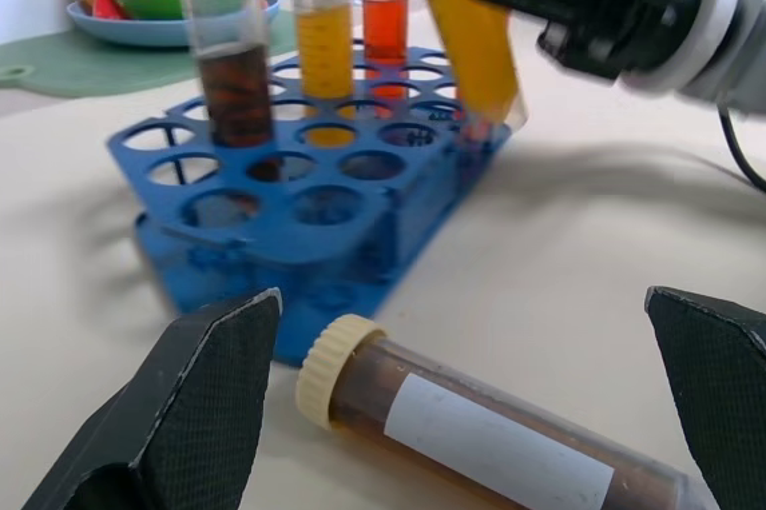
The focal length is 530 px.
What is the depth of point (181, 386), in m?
0.07
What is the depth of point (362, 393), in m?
0.15
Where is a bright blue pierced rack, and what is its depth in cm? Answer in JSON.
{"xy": [329, 232], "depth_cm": 17.9}
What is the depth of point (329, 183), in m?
0.20
